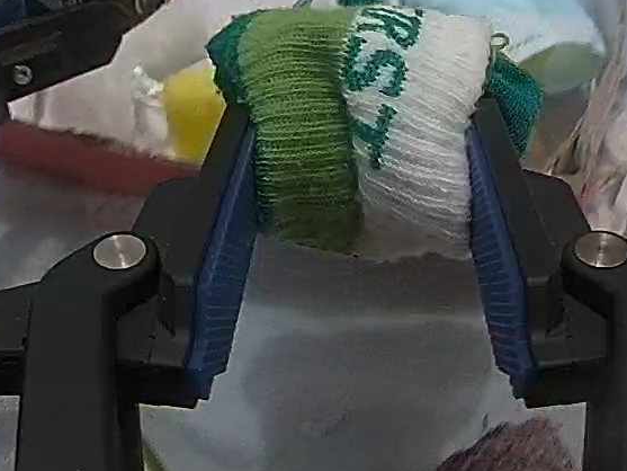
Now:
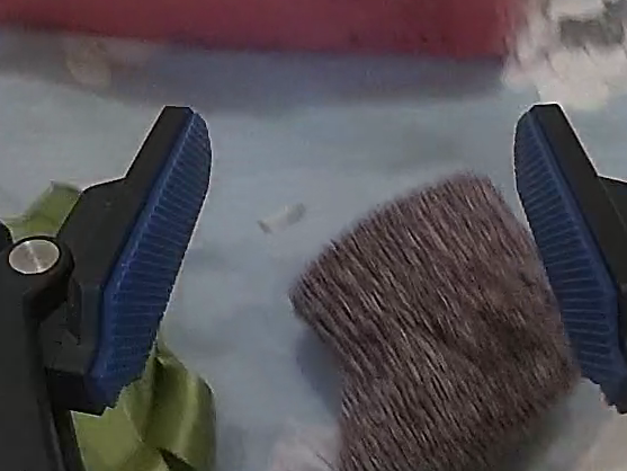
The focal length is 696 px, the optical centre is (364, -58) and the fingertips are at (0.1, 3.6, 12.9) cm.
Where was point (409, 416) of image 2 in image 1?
out of view
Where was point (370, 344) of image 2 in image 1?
out of view
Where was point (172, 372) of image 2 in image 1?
out of view
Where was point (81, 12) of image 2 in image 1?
[102, 179]
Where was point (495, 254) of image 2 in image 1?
out of view
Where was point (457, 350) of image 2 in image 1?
out of view
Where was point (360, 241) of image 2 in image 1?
out of view
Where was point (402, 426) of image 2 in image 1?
out of view
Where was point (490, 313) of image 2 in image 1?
out of view
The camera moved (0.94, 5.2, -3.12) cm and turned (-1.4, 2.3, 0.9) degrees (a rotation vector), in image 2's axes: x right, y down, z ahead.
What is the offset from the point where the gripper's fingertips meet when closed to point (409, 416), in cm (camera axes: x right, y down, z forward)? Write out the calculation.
Same point in image 1: out of view, so can't triangulate
Depth by eye ≈ 12.4 cm
Right of the camera ≈ 1.0 cm
Down from the camera ≈ 10.2 cm
From the fingertips = (right, down, depth) − fingertips = (1.0, 10.2, 12.4) − (0.1, 3.6, 12.9) = (0.9, 6.6, -0.5) cm
If I closed now, would that point be between the fingertips? no
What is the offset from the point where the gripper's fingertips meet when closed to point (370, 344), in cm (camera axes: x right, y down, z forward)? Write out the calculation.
Same point in image 1: out of view, so can't triangulate
Depth by eye ≈ 13.8 cm
Right of the camera ≈ 0.1 cm
Down from the camera ≈ 9.0 cm
From the fingertips = (right, down, depth) − fingertips = (0.1, 9.0, 13.8) − (0.1, 3.6, 12.9) = (0.0, 5.4, 0.9) cm
If I closed now, would that point be between the fingertips? no
